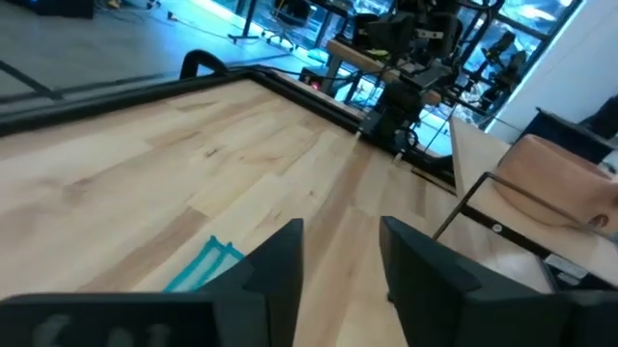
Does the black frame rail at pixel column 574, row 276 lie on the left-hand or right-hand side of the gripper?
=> right
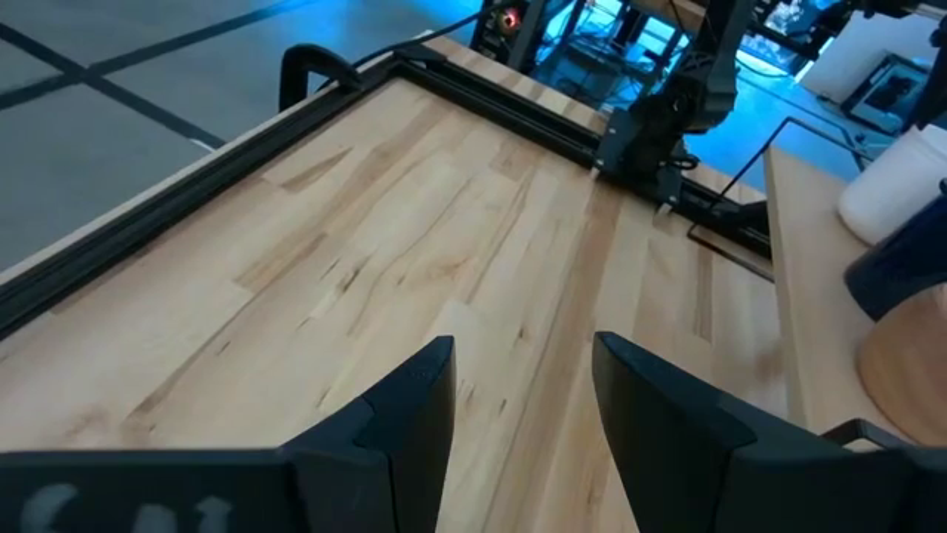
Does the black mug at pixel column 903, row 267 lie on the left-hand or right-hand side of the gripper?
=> right
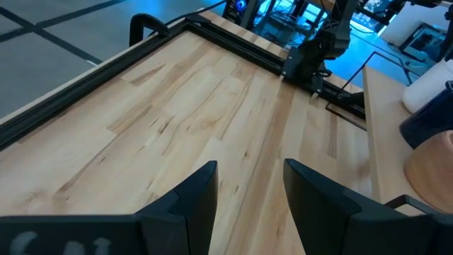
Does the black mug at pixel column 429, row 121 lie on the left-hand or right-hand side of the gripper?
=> right
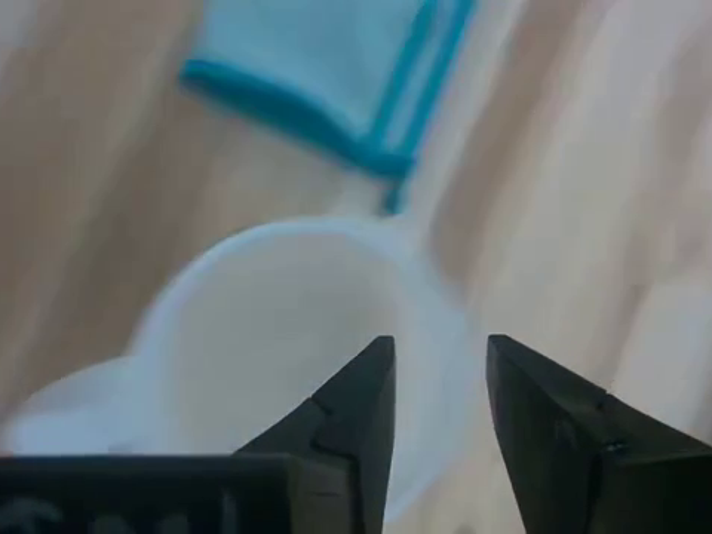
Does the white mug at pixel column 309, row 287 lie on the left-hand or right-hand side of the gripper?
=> left
